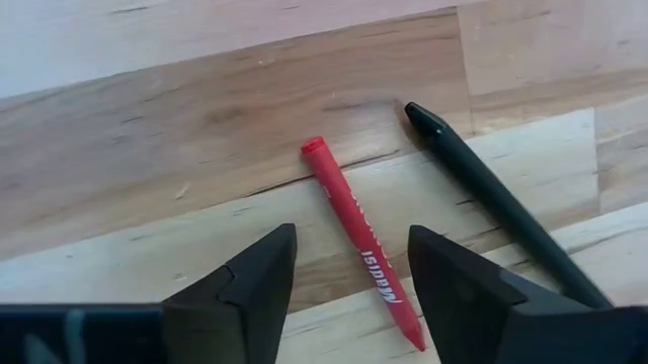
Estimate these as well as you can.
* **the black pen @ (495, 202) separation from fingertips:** 4.6 centimeters
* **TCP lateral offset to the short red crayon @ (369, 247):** Right 0.3 centimeters
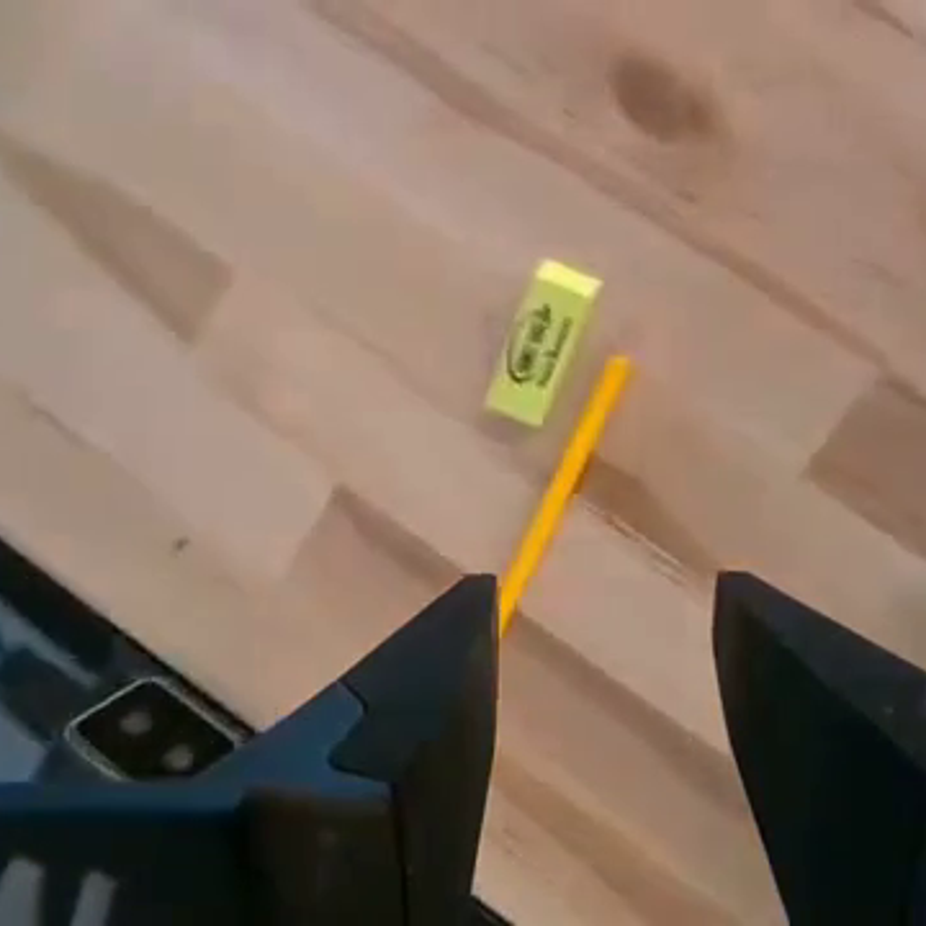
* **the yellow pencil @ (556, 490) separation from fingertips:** 15.4 centimeters
